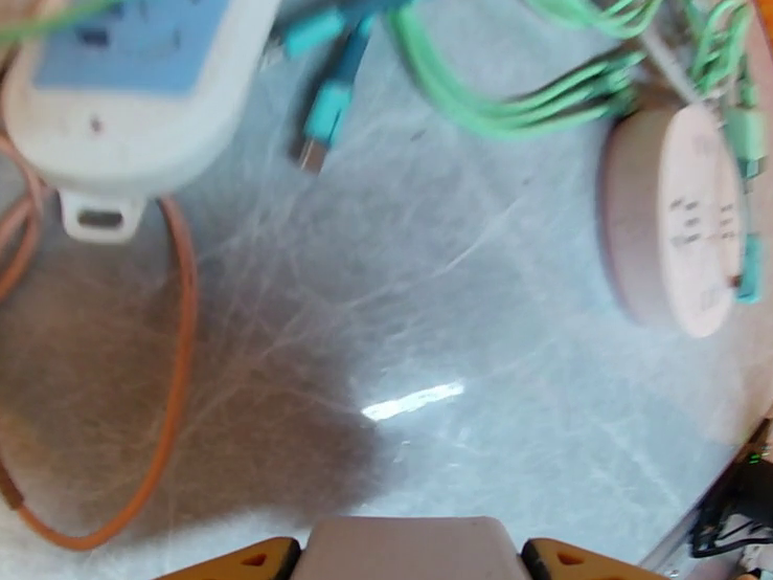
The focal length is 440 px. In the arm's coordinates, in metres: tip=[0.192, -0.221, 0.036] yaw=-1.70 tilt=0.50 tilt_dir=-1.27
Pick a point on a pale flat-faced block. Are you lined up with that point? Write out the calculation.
Pale flat-faced block: at (402, 559)
Going straight down, the gripper lands at: (366, 493)
Offset right in the picture ~ -0.010 m, after correcting for the viewing angle (in raw pixels, the point is right of the landing spot)
Offset up in the picture ~ 0.013 m, after correcting for the viewing angle (in raw pixels, the point is below the landing spot)
Picture right, in the arm's axes = (cos(yaw), sin(yaw)) = (cos(-1.70), sin(-1.70)) = (-0.129, -0.992)
Picture up, in the arm's axes = (-sin(yaw), cos(yaw)) = (0.992, -0.129)
Move = offset right * picture right + offset up * picture up = -0.010 * (-0.129, -0.992) + 0.013 * (0.992, -0.129) = (0.014, 0.008) m
New position = tip + move = (0.192, -0.221) + (0.014, 0.008) = (0.206, -0.213) m
Distance to move = sqrt(0.014**2 + 0.008**2) = 0.016 m
Lined up (within 0.02 m)? 0.016 < 0.02, so yes
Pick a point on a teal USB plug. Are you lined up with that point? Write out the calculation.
Teal USB plug: at (328, 105)
Going straight down, the gripper lands at: (366, 493)
Offset right in the picture ~ -0.008 m
Offset up in the picture ~ 0.095 m
Picture right, in the arm's axes = (cos(yaw), sin(yaw)) = (cos(-1.70), sin(-1.70)) = (-0.129, -0.992)
Picture up, in the arm's axes = (-sin(yaw), cos(yaw)) = (0.992, -0.129)
Move = offset right * picture right + offset up * picture up = -0.008 * (-0.129, -0.992) + 0.095 * (0.992, -0.129) = (0.095, -0.004) m
New position = tip + move = (0.192, -0.221) + (0.095, -0.004) = (0.287, -0.225) m
Distance to move = sqrt(0.095**2 + (-0.004)**2) = 0.095 m
Lined up (within 0.02 m)? 0.095 >= 0.02, so no
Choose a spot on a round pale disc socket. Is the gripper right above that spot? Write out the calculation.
Round pale disc socket: at (679, 209)
Going straight down, the gripper lands at: (366, 493)
Offset right in the picture ~ 0.109 m
Offset up in the picture ~ 0.080 m
Picture right, in the arm's axes = (cos(yaw), sin(yaw)) = (cos(-1.70), sin(-1.70)) = (-0.129, -0.992)
Picture up, in the arm's axes = (-sin(yaw), cos(yaw)) = (0.992, -0.129)
Move = offset right * picture right + offset up * picture up = 0.109 * (-0.129, -0.992) + 0.080 * (0.992, -0.129) = (0.065, -0.118) m
New position = tip + move = (0.192, -0.221) + (0.065, -0.118) = (0.257, -0.339) m
Distance to move = sqrt(0.065**2 + (-0.118)**2) = 0.135 m
Lined up (within 0.02 m)? 0.135 >= 0.02, so no
